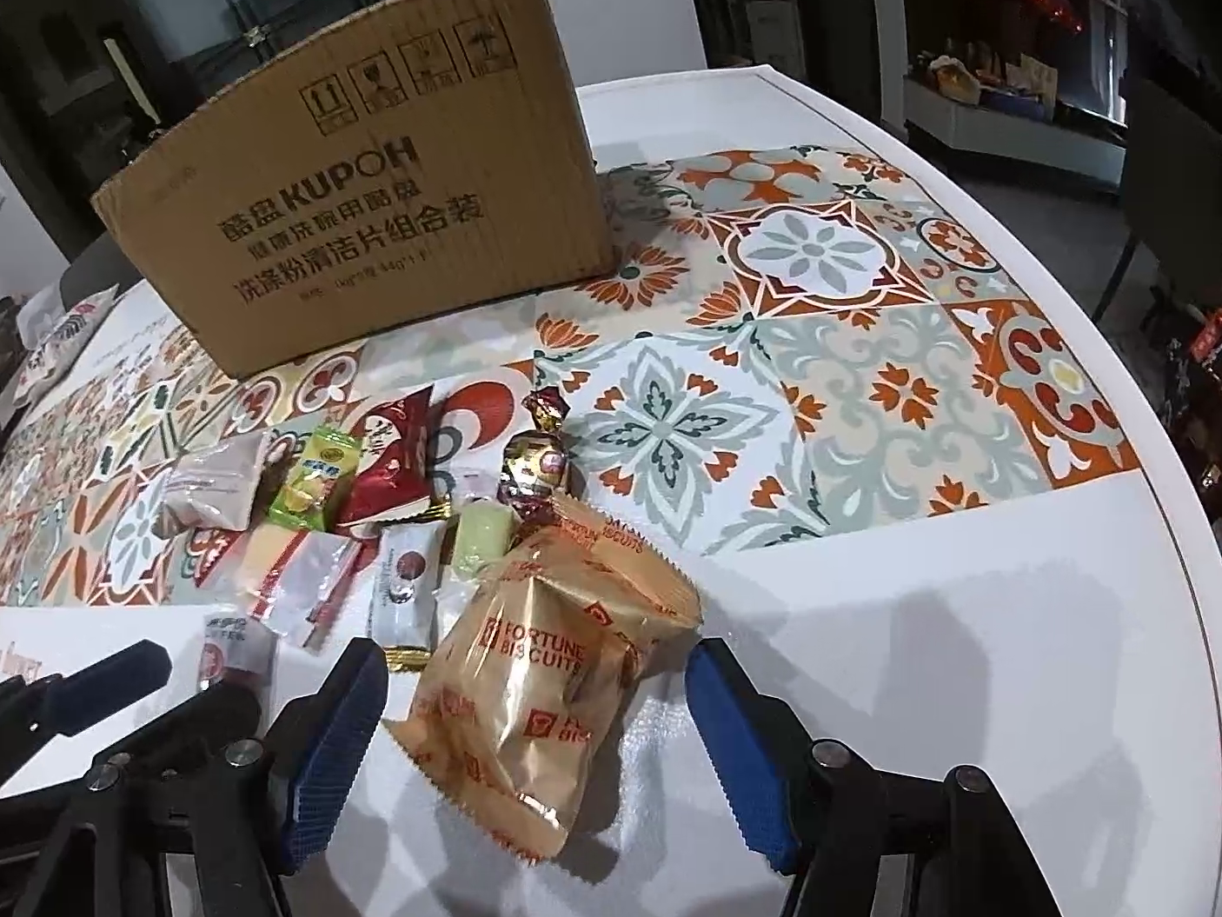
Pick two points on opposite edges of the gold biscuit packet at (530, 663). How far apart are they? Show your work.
Real size ≈ 4.2 cm
Endpoints: (460, 617), (614, 718)
Size in the image = √((614 - 460)² + (718 - 617)²) = 184 px
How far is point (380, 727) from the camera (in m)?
0.144
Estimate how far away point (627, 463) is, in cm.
17.2
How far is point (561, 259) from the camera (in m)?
0.221
